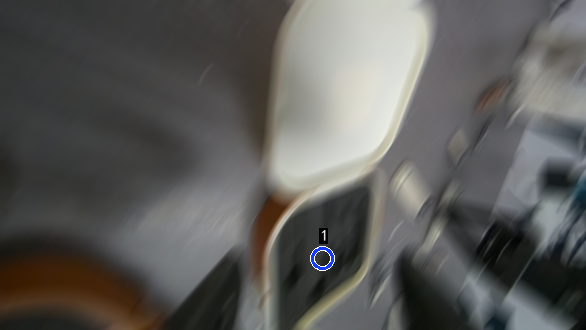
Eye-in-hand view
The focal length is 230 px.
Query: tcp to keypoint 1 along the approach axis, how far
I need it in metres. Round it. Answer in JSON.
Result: {"estimate_m": 0.05}
